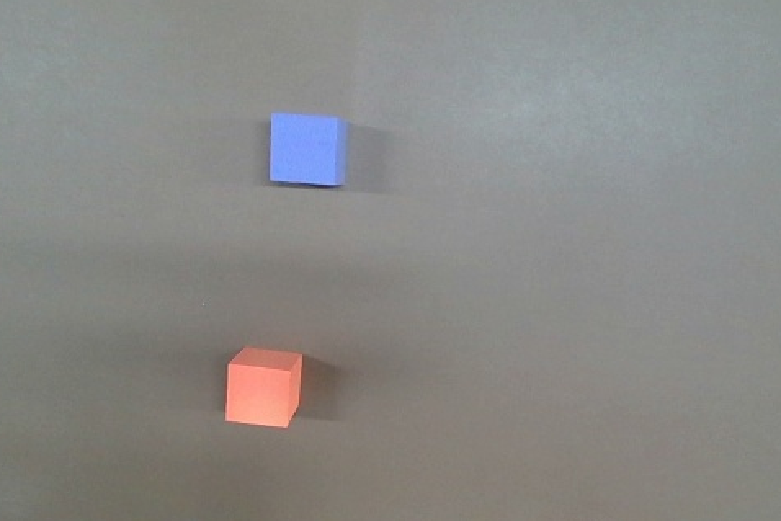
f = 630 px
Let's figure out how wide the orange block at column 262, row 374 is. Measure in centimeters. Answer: 6.9 centimeters
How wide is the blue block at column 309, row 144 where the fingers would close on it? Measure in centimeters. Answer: 6.6 centimeters
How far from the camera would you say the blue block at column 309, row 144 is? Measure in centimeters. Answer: 57.1 centimeters
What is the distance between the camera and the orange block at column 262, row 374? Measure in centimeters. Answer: 62.3 centimeters
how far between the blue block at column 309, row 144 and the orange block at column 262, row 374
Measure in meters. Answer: 0.227 meters
